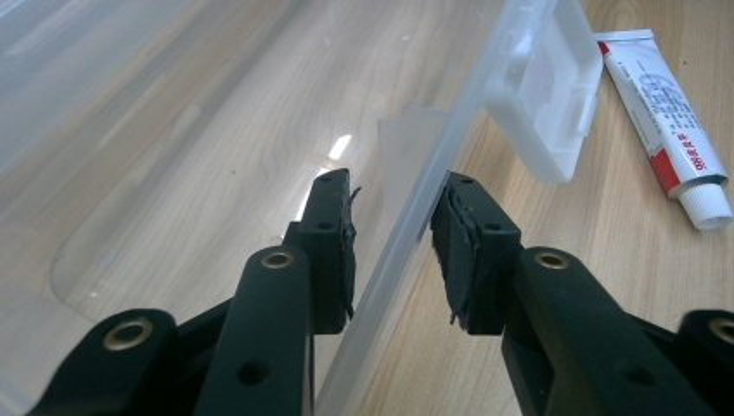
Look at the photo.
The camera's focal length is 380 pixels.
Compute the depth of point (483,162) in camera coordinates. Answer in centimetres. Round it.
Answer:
I'd estimate 20 centimetres.
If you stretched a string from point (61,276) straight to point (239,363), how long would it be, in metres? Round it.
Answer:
I'd say 0.19 metres.
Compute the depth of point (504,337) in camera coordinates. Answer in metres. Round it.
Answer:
I'd estimate 0.08 metres.
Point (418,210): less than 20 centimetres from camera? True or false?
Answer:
true
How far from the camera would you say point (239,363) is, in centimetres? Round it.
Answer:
I'd estimate 5 centimetres.
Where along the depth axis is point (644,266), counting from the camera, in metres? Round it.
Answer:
The depth is 0.17 metres.
